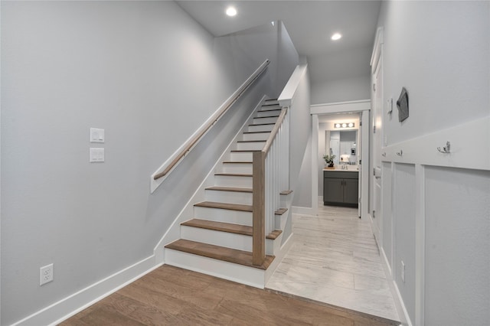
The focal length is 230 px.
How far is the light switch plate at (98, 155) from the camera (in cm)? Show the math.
Opposite edges: (89, 155), (104, 155)
Actual size ≈ 11.9 cm
Size in the image = 104 - 89 = 15 px
Distance from the camera = focal length * actual size / size in the image = 230 * 11.9 / 15 = 182.5 cm
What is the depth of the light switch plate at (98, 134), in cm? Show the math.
Opposite edges: (97, 128), (97, 142)
Actual size ≈ 11.4 cm
Size in the image = 142 - 128 = 14 px
Distance from the camera = focal length * actual size / size in the image = 230 * 11.4 / 14 = 187.3 cm
